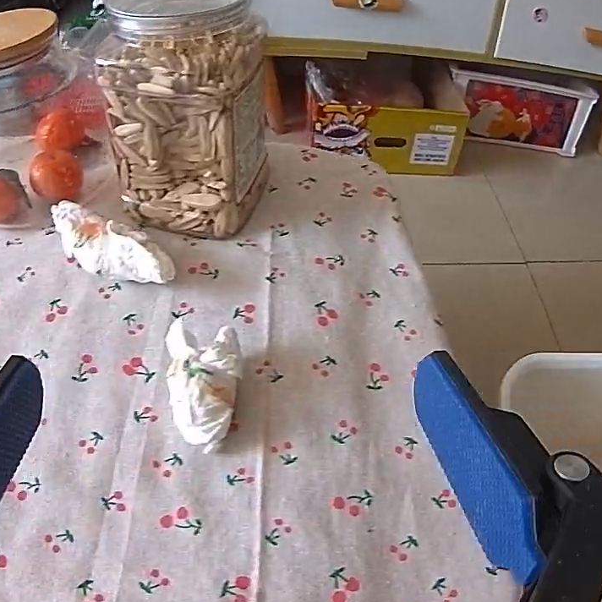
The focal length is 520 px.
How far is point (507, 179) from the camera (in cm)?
89.2
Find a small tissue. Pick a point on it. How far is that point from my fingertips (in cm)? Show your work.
Where the fingertips would meet: pixel (228, 360), depth: about 13.1 cm
Small tissue: pixel (204, 375), depth: about 23.8 cm
Forward = object depth - fingertip depth = 23.8 - 13.1 = 10.7 cm
Right of the fingertips: about -1.2 cm
Down from the fingertips: about 3.6 cm
Total distance = sqrt(forward^2 + right^2 + down^2) = sqrt(10.7^2 + (-1.2)^2 + 3.6^2) = 11.4 cm
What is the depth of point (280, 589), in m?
0.18
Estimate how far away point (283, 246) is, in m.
0.33
